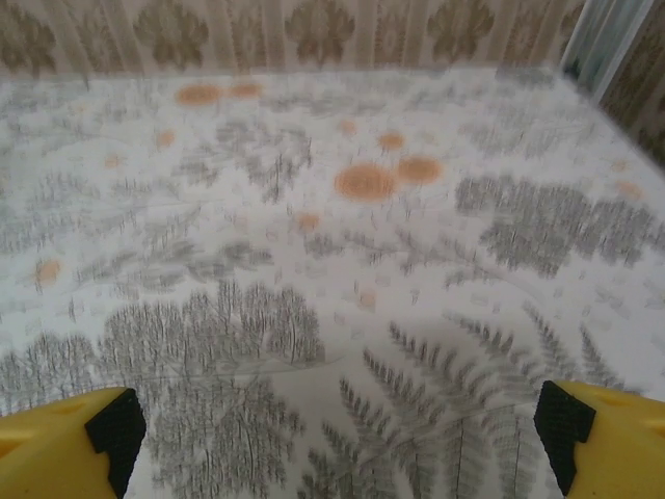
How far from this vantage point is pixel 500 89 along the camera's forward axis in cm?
36.6

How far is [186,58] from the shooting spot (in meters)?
0.398

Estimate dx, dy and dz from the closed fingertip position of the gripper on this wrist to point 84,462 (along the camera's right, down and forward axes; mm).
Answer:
(-47, 4, -20)

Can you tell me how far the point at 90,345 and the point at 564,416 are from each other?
197 mm

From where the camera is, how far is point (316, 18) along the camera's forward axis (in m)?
0.385

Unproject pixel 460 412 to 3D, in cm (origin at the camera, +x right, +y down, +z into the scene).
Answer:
(5.4, 7.0, 17.4)

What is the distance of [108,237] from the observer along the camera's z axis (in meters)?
0.238

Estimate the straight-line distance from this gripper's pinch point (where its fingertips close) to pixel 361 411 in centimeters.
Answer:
8.8

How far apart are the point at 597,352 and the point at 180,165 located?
0.902 feet

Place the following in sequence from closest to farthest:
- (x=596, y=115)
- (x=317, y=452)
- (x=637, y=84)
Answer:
1. (x=317, y=452)
2. (x=596, y=115)
3. (x=637, y=84)

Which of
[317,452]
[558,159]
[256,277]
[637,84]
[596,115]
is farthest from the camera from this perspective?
[637,84]

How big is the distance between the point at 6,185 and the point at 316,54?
28.9 cm

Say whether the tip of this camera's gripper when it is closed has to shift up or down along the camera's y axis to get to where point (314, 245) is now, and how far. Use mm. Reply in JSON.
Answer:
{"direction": "up", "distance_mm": 38}

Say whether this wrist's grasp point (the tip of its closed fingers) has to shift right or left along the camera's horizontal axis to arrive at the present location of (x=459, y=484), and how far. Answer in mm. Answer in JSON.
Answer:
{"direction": "right", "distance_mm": 47}

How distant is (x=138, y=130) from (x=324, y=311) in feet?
0.722

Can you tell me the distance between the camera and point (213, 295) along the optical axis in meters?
0.212

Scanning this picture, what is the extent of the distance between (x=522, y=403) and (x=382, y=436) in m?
0.064

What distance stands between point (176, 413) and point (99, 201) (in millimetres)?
158

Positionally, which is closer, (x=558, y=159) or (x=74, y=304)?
(x=74, y=304)

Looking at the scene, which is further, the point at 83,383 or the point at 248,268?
the point at 248,268

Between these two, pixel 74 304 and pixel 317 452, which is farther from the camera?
pixel 74 304

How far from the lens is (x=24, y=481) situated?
0.060m

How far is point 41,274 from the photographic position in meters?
0.219

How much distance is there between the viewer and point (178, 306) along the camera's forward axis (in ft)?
0.680

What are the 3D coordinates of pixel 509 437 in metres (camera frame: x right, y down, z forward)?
(0.072, 0.078, 0.167)

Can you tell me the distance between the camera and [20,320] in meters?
0.200

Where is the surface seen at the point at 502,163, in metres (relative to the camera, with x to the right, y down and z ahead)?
(0.121, -0.062, 0.292)
